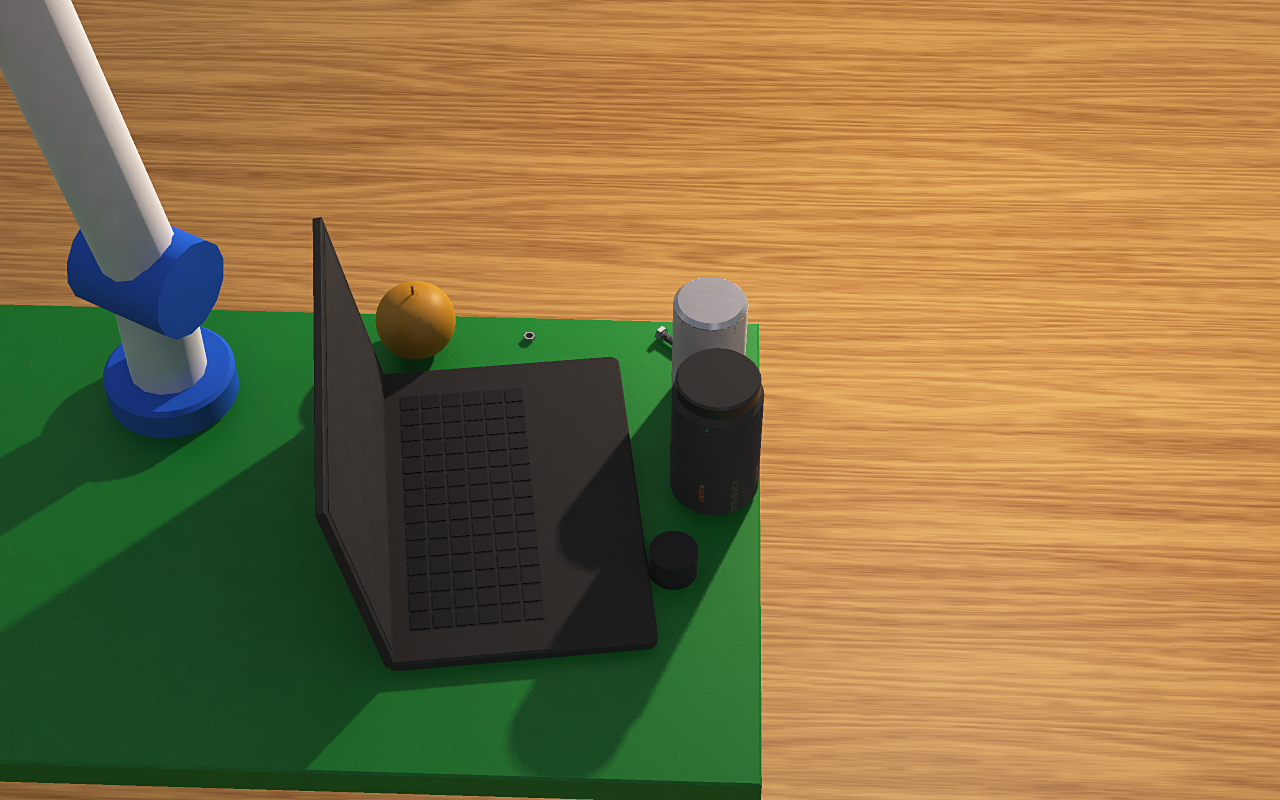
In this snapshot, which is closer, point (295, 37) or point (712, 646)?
point (712, 646)

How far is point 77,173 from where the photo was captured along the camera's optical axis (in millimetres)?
1680

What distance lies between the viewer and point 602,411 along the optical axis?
6.326 feet

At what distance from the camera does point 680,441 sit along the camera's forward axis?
1806 millimetres

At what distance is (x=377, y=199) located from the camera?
3272 millimetres

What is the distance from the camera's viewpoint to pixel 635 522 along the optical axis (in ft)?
6.038

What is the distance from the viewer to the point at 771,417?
2.968 m

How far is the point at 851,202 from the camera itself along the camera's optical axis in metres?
3.271

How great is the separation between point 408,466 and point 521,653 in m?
0.227

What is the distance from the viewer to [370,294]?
10.274 ft

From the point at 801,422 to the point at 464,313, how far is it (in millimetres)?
525

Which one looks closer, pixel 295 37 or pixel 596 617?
pixel 596 617

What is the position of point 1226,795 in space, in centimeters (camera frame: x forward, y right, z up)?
(255.5, 70.4, -47.4)

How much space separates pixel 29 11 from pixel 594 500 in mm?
632

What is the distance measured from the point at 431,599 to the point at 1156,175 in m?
1.890

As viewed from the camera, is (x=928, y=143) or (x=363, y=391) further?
(x=928, y=143)

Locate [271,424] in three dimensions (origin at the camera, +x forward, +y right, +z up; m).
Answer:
(1.932, -0.334, -0.022)
